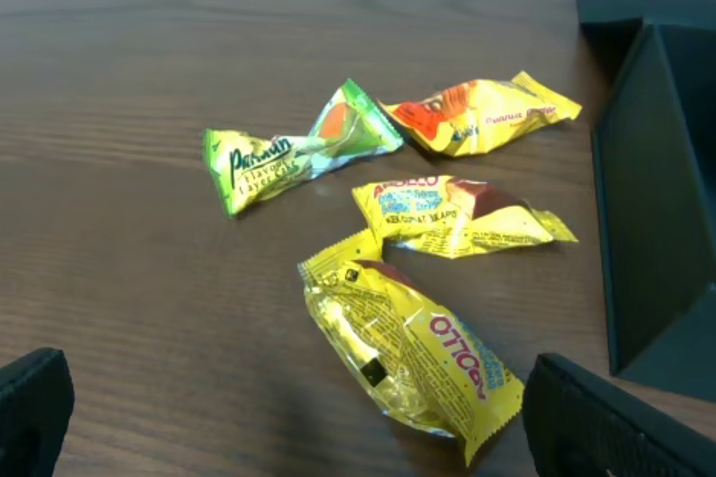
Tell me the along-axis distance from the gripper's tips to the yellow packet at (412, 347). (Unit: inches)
3.5
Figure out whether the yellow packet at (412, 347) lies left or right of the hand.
right
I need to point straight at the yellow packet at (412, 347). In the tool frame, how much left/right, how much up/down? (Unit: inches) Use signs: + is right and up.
2.0, -2.9
